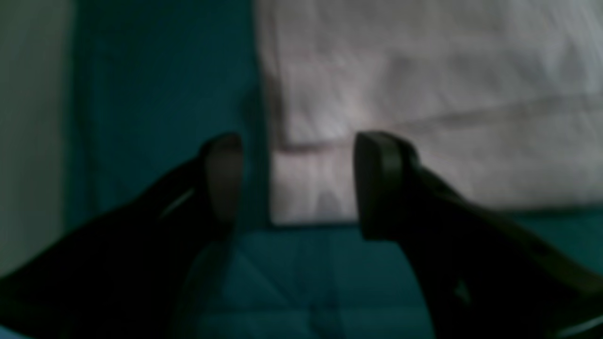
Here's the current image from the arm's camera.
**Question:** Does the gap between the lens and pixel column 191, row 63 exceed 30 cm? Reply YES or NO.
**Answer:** NO

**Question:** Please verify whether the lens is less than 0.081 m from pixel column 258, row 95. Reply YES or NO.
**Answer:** NO

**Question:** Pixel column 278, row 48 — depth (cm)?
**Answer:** 18.5 cm

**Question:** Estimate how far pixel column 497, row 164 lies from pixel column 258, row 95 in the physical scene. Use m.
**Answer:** 0.165 m

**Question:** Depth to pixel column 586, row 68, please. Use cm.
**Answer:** 15.3 cm

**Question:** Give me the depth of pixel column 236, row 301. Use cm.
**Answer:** 18.0 cm

